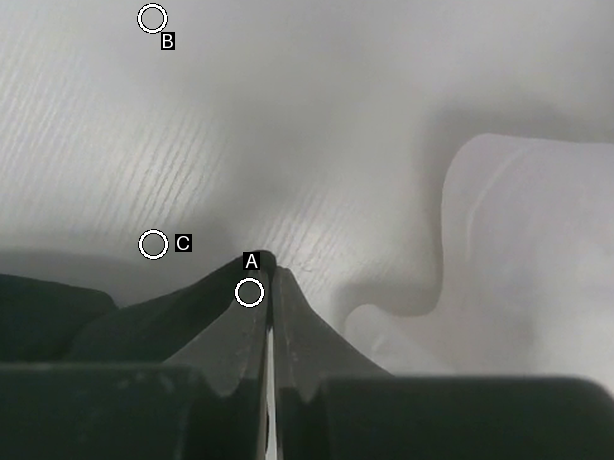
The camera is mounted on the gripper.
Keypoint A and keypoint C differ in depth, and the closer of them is keypoint A.
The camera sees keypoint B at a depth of 9 inches.
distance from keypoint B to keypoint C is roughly 5 inches
